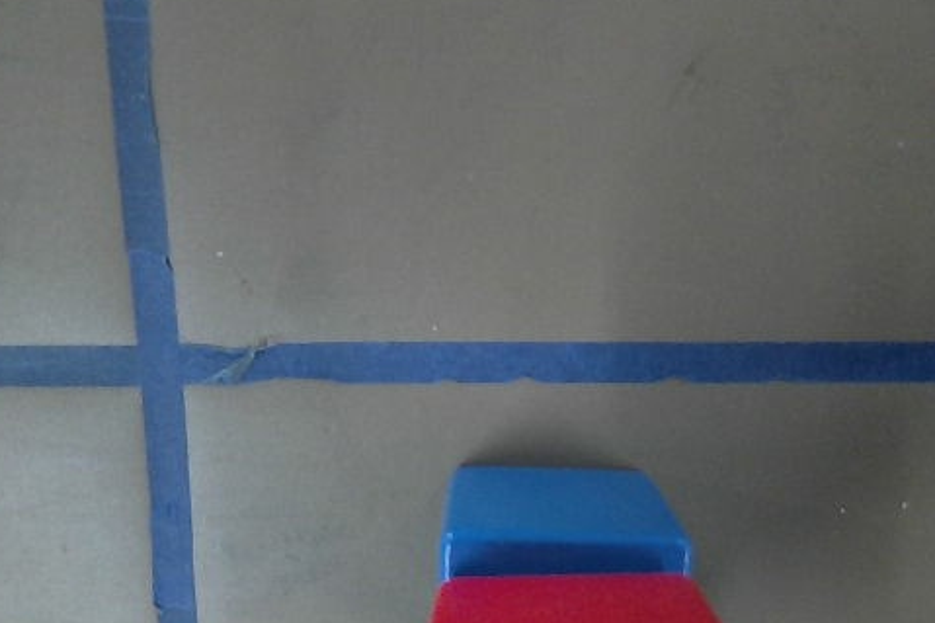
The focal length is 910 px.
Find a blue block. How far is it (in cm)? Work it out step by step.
Location: (518, 520)
Edge pixels: (446, 523), (675, 518)
Size in pixels = √((675 − 446)² + (523 − 518)²) = 229 px
Physical size ≈ 4.7 cm
Depth = focal length × physical size / size in pixels = 910 × 4.7 / 229 = 18.7 cm
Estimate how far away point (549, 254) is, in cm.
21.1
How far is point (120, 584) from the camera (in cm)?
22.8
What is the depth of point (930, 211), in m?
0.210
